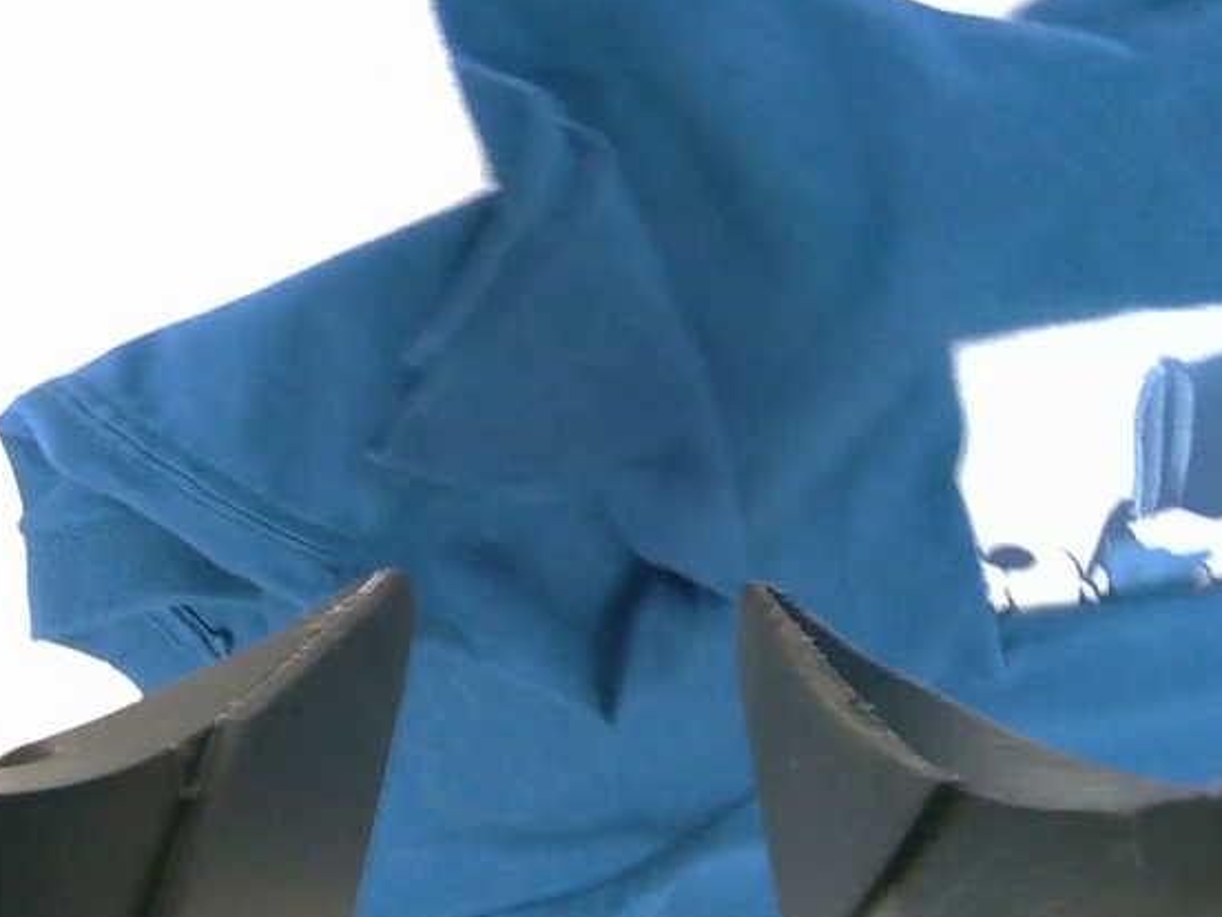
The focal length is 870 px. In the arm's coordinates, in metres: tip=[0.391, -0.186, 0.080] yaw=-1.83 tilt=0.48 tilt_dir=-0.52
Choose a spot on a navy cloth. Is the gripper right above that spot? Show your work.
Navy cloth: pixel (636, 384)
Where the gripper would land: (551, 485)
Gap right in the image ≈ 0.018 m
Gap up in the image ≈ 0.023 m
Image right, in the arm's axes = (cos(yaw), sin(yaw)) = (cos(-1.83), sin(-1.83)) = (-0.256, -0.967)
Image up, in the arm's axes = (-sin(yaw), cos(yaw)) = (0.967, -0.256)
Move = gap right × image right + gap up × image up = 0.018 × (-0.256, -0.967) + 0.023 × (0.967, -0.256) = (0.018, -0.023) m
New position = tip + move = (0.391, -0.186) + (0.018, -0.023) = (0.409, -0.209) m
Length of the move = √(0.018² + (-0.023)²) = 0.029 m
Lined up (within 0.02 m)? 0.029 ≥ 0.02, so no
